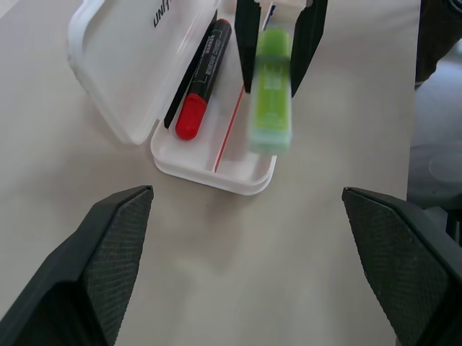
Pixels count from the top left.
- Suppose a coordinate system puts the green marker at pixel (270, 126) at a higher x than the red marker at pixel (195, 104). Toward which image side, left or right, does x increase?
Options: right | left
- right
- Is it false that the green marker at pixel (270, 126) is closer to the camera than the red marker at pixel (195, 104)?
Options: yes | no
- no
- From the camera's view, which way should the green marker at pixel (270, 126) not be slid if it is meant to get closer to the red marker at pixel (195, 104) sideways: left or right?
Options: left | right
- right
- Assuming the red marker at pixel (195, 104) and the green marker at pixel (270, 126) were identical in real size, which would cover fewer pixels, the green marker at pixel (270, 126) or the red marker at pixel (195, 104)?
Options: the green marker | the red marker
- the red marker
